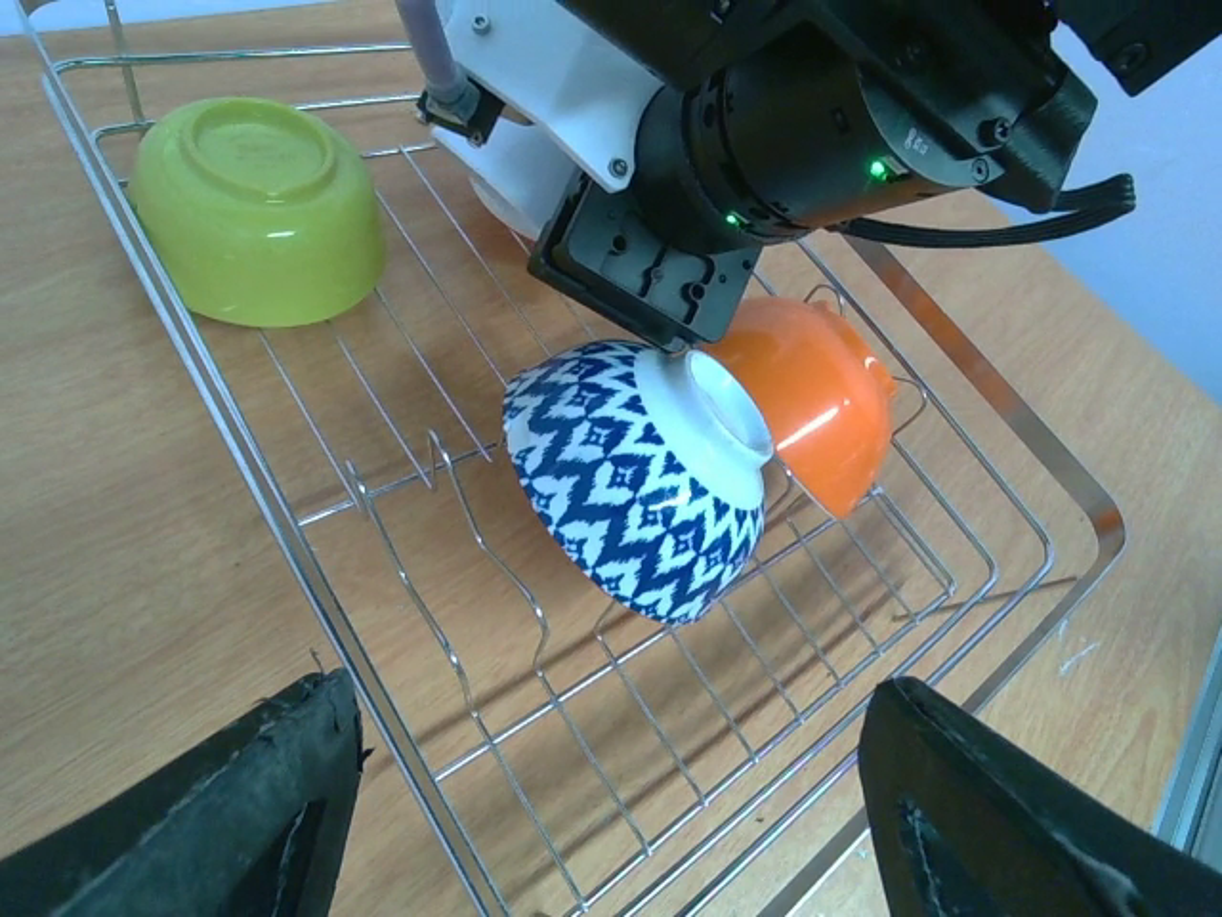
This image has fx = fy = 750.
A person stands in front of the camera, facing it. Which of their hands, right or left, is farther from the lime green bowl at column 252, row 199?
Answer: left
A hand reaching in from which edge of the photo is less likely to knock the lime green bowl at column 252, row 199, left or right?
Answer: right
